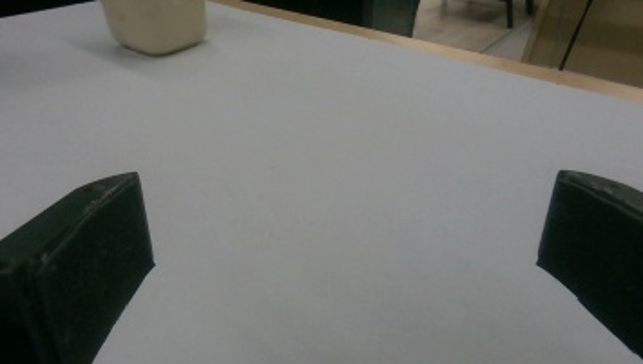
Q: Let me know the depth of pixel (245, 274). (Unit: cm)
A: 17.9 centimeters
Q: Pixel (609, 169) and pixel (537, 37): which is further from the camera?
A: pixel (537, 37)
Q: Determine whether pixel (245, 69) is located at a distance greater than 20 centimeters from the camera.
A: yes
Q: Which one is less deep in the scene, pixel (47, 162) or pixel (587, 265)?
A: pixel (587, 265)
